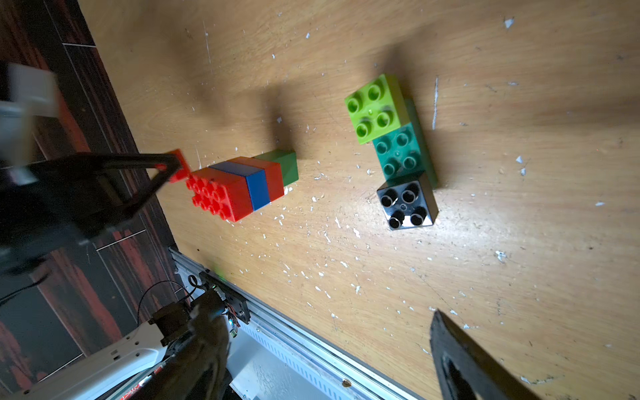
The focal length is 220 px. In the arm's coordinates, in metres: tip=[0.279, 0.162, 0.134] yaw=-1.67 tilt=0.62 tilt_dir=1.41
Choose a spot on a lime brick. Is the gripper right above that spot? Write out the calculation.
Lime brick: pixel (374, 107)
Spot straight below the gripper: (397, 231)
Error right in the picture ≈ -0.026 m
Error up in the picture ≈ 0.076 m
Picture right, in the arm's axes = (cos(yaw), sin(yaw)) = (cos(-1.67), sin(-1.67)) = (-0.099, -0.995)
Picture up, in the arm's axes = (-sin(yaw), cos(yaw)) = (0.995, -0.099)
Move = error right × picture right + error up × picture up = -0.026 × (-0.099, -0.995) + 0.076 × (0.995, -0.099) = (0.078, 0.018) m
Goal = tip + move = (0.279, 0.162) + (0.078, 0.018) = (0.357, 0.180) m
Length of the move = √(0.078² + 0.018²) = 0.080 m
Lined up (within 0.02 m)? 0.080 ≥ 0.02, so no
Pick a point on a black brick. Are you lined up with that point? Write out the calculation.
Black brick: pixel (405, 202)
Spot straight below the gripper: (397, 231)
Error right in the picture ≈ 0.002 m
Error up in the picture ≈ 0.021 m
Picture right, in the arm's axes = (cos(yaw), sin(yaw)) = (cos(-1.67), sin(-1.67)) = (-0.099, -0.995)
Picture up, in the arm's axes = (-sin(yaw), cos(yaw)) = (0.995, -0.099)
Move = error right × picture right + error up × picture up = 0.002 × (-0.099, -0.995) + 0.021 × (0.995, -0.099) = (0.021, -0.004) m
Goal = tip + move = (0.279, 0.162) + (0.021, -0.004) = (0.300, 0.158) m
Length of the move = √(0.021² + (-0.004)²) = 0.021 m
Lined up (within 0.02 m)? 0.021 ≥ 0.02, so no
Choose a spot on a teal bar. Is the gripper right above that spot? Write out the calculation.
Teal bar: pixel (403, 152)
Spot straight below the gripper: (397, 231)
Error right in the picture ≈ -0.010 m, after correcting for the viewing angle (in raw pixels, the point is right of the landing spot)
Error up in the picture ≈ 0.047 m
Picture right, in the arm's axes = (cos(yaw), sin(yaw)) = (cos(-1.67), sin(-1.67)) = (-0.099, -0.995)
Picture up, in the arm's axes = (-sin(yaw), cos(yaw)) = (0.995, -0.099)
Move = error right × picture right + error up × picture up = -0.010 × (-0.099, -0.995) + 0.047 × (0.995, -0.099) = (0.048, 0.005) m
Goal = tip + move = (0.279, 0.162) + (0.048, 0.005) = (0.327, 0.167) m
Length of the move = √(0.048² + 0.005²) = 0.048 m
Lined up (within 0.02 m)? 0.048 ≥ 0.02, so no
